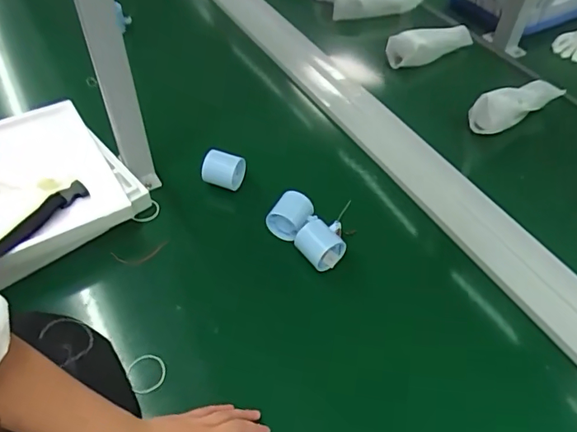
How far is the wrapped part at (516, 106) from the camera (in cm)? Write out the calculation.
Opposite edges: (472, 131), (564, 89)
Physical span ~ 18.9 cm
Span in pixels = sqrt((564 - 472)**2 + (131 - 89)**2) = 101 px
Focal length ~ 500 px
Distance = focal length * physical span / span in pixels = 500 * 18.9 / 101 = 93.6 cm
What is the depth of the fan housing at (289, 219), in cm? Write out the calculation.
Opposite edges: (305, 195), (274, 235)
Physical span ~ 7.4 cm
Span in pixels = sqrt((305 - 274)**2 + (235 - 195)**2) = 51 px
Distance = focal length * physical span / span in pixels = 500 * 7.4 / 51 = 72.5 cm
